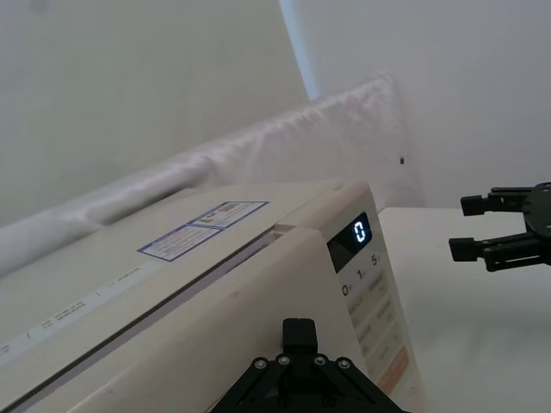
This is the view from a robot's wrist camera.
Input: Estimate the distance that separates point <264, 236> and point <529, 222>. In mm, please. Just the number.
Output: 195
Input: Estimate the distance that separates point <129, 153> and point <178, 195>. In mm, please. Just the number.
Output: 175
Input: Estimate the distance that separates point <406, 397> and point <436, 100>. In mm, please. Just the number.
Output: 635
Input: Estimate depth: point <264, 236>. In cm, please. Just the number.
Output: 21.8
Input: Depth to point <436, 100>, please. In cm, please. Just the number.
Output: 73.3
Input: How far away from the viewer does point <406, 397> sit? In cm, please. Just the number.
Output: 29.2
